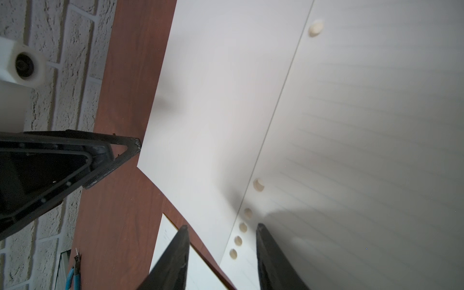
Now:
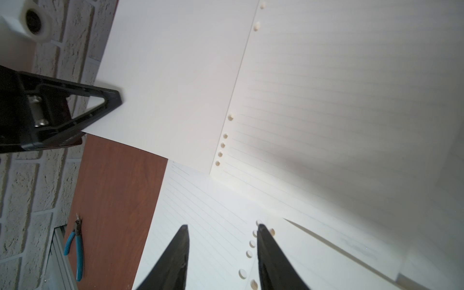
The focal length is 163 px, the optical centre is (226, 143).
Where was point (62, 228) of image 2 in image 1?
[69, 252]
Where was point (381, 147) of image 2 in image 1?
out of view
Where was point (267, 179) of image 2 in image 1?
out of view
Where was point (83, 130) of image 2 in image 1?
moved
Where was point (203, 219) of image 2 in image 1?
out of view
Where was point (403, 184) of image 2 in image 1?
out of view
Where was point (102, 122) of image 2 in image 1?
moved
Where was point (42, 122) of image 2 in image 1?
moved
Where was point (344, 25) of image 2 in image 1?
out of view
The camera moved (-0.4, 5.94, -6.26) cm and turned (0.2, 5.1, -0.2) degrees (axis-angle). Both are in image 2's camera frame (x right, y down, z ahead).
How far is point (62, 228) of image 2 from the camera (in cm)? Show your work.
Match in image 1: (69, 252)
Lens distortion: small, but non-square pixels can throw off triangulation
Depth ≈ 49.5 cm
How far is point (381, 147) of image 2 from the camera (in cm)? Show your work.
Match in image 1: out of view, so can't triangulate
Depth ≈ 10.6 cm
